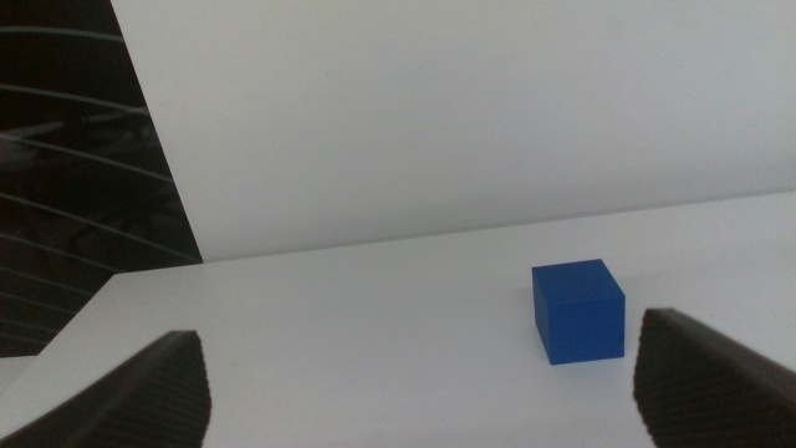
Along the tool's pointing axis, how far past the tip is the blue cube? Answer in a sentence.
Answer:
The approach depth from the fingertips to the blue cube is about 22.9 centimetres.
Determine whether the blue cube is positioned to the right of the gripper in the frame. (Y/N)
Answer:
Y
